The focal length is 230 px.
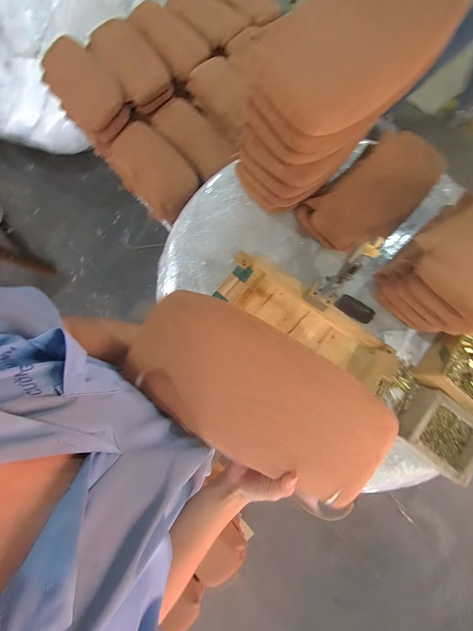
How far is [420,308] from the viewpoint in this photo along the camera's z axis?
1.925 feet

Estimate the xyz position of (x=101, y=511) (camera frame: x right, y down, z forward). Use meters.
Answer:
(-0.108, 0.156, 0.183)

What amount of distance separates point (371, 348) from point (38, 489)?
727mm

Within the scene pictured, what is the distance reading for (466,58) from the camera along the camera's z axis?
141.8cm

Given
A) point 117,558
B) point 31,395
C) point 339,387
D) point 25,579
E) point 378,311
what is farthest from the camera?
point 378,311

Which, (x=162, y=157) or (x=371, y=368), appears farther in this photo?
(x=162, y=157)

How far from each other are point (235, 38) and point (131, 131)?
62.6 cm

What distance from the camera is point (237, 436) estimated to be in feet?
1.13

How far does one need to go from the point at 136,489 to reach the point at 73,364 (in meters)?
0.14

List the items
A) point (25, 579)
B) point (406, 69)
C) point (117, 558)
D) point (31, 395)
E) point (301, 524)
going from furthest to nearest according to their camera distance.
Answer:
point (301, 524) → point (406, 69) → point (31, 395) → point (117, 558) → point (25, 579)

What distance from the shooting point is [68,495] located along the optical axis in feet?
0.56

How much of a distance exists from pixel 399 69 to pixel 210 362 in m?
0.64

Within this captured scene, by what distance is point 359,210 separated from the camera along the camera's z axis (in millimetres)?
682

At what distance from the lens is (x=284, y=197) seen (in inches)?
25.01

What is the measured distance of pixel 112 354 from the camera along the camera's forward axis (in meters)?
0.38

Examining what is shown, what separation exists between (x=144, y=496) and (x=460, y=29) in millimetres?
2275

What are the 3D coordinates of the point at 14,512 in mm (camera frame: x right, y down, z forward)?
(-148, 131, 153)

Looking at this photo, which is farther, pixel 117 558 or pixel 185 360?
pixel 185 360

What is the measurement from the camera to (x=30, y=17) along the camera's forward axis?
1.39 meters

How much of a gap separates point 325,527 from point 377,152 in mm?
1910

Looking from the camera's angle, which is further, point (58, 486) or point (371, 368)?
point (371, 368)

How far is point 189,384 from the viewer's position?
13.56 inches

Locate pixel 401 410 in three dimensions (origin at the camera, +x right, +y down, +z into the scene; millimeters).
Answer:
(483, 278, 671)
